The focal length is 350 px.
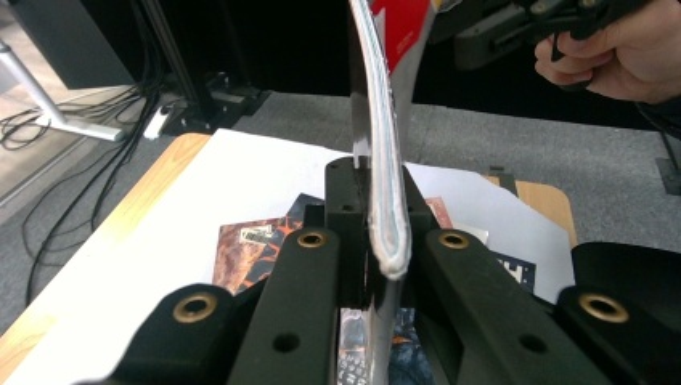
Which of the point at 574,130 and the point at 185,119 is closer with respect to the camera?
the point at 574,130

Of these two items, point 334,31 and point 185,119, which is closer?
point 334,31

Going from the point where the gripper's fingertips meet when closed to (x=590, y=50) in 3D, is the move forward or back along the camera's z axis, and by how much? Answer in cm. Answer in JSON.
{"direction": "forward", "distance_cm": 9.4}

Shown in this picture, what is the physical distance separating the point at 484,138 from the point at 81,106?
6.597 feet

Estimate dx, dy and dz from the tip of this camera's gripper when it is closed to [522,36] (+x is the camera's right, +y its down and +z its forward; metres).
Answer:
(0.095, -0.092, 0.087)

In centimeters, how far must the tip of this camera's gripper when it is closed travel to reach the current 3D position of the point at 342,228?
2.8

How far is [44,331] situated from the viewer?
0.372m

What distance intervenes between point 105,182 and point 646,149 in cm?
219.2

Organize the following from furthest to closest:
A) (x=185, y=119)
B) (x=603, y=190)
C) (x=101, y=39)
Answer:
1. (x=185, y=119)
2. (x=101, y=39)
3. (x=603, y=190)

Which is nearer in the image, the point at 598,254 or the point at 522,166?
the point at 598,254

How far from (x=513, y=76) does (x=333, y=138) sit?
736 mm

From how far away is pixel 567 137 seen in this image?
144.1 centimetres

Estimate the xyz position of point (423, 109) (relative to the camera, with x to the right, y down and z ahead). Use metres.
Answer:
(0.387, -0.382, 1.614)

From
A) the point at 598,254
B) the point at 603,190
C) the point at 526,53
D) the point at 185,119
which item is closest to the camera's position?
the point at 598,254

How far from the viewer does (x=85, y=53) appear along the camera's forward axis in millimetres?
1521

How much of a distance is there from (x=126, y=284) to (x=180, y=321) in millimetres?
402

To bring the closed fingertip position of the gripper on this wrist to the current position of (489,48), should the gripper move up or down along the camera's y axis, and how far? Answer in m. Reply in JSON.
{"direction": "up", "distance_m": 0.085}

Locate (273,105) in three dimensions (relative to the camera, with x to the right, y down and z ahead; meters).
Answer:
(-0.330, -0.435, 1.739)

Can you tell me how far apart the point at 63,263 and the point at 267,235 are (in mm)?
1193

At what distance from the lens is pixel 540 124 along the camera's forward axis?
1501mm

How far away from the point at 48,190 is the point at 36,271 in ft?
1.395

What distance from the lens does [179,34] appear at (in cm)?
134.2

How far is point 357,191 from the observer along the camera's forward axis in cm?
9.7

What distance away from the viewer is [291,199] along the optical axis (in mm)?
452

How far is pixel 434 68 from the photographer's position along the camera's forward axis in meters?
1.166

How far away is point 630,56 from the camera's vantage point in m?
0.217

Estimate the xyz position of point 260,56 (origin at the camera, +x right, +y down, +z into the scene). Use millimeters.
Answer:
(-321, -551, 1414)
